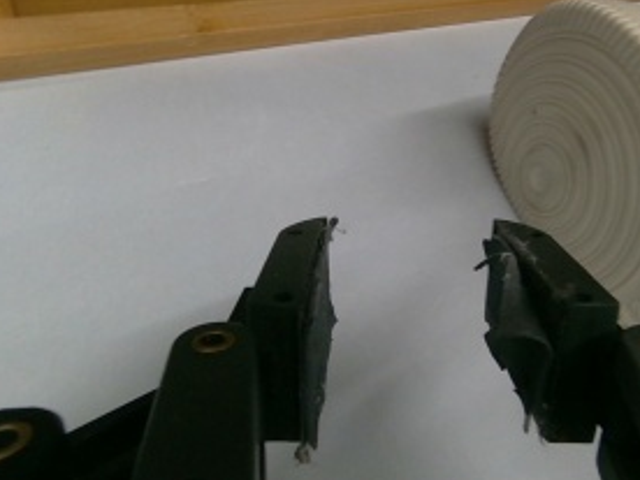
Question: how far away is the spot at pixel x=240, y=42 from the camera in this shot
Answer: 20.5 cm

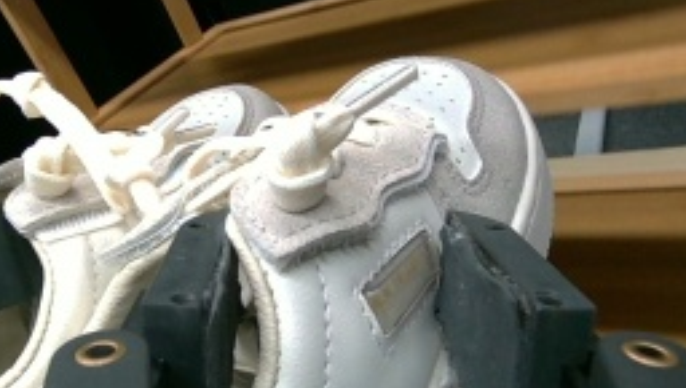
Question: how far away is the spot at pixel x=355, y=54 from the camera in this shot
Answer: 32.5 cm

